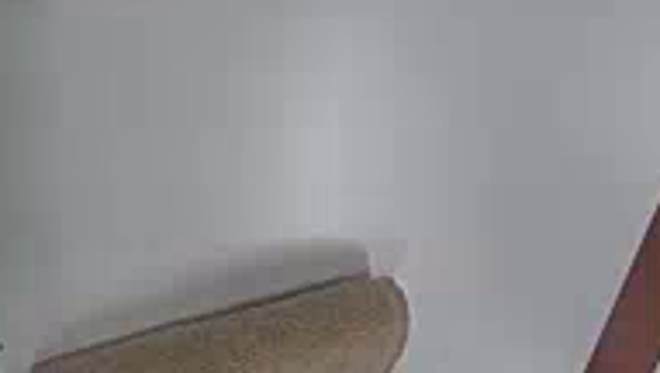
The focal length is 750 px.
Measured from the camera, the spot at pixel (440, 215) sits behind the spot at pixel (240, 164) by 9.6 centimeters.
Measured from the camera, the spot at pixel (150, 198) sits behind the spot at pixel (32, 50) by 5.5 centimeters.
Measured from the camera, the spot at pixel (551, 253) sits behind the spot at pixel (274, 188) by 16.5 centimeters.
